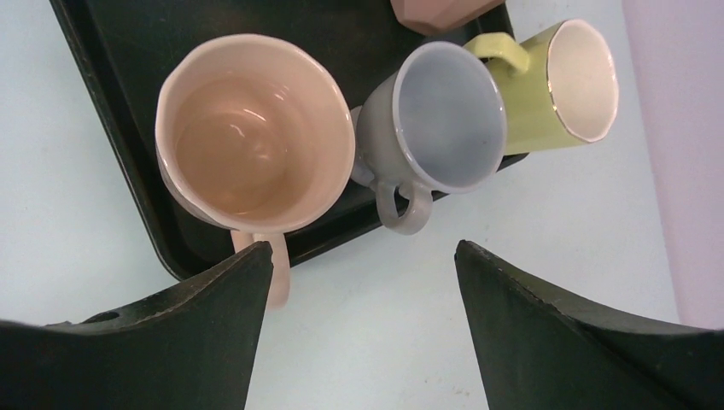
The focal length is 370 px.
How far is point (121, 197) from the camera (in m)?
0.21
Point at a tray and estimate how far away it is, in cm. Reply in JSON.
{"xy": [131, 38], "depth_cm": 21.2}
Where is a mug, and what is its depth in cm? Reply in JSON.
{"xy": [254, 131], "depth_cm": 24.3}
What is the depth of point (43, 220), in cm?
19.0
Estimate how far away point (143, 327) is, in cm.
6.5
